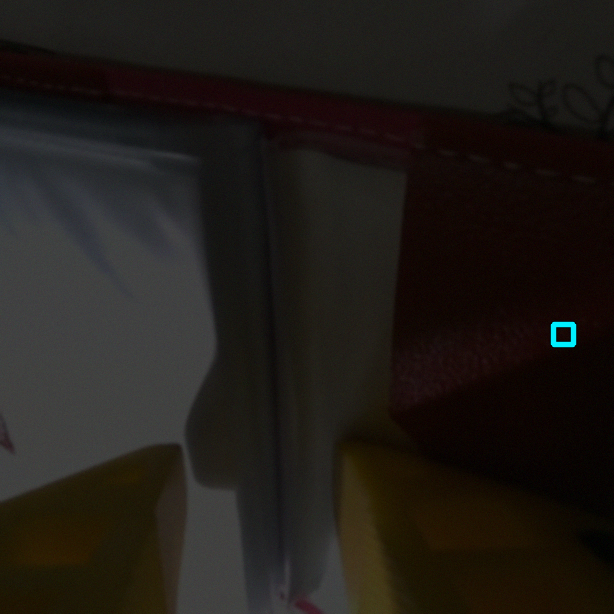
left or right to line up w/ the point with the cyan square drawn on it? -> right
